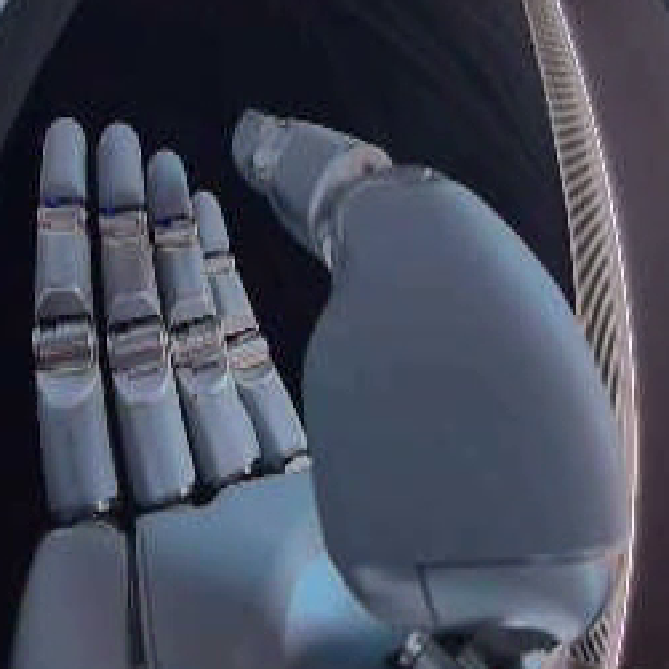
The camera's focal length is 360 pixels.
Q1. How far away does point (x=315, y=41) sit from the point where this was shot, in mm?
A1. 794

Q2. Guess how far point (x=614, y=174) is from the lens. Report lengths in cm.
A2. 126.4

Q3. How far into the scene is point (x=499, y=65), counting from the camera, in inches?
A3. 51.0

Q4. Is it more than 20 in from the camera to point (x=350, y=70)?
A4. yes

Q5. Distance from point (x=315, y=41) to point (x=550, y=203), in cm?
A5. 118.6

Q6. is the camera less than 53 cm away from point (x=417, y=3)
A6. no

